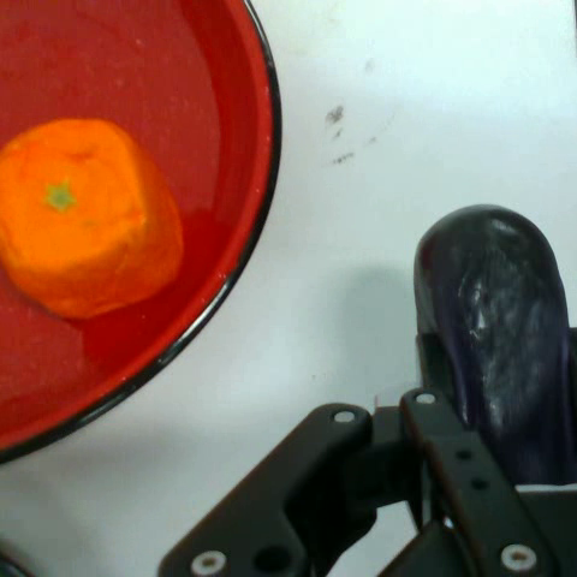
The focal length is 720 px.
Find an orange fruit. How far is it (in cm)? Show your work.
Position in the image: (83, 215)
Opposite edges: (91, 119), (91, 317)
Apparent size = 317 - 119 = 198 px
Real size ≈ 6.7 cm
Distance from the camera = focal length · real size / apparent size = 720 · 6.7 / 198 = 24.4 cm
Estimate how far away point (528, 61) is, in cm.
31.8
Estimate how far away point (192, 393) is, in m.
0.258
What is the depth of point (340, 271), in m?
0.279
